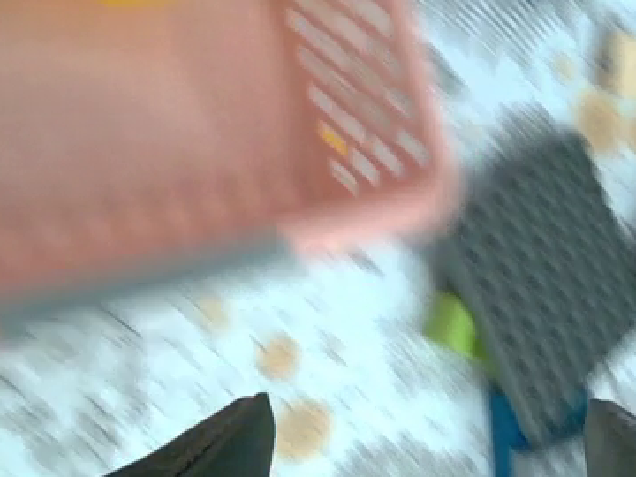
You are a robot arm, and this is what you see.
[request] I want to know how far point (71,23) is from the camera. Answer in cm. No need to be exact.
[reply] About 29 cm.
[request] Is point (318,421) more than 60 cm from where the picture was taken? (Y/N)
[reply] N
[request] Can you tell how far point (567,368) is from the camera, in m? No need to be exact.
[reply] Estimated at 0.40 m.
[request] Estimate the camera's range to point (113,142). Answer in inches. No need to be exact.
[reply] It's 12 in away.
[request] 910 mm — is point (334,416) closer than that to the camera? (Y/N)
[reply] Y
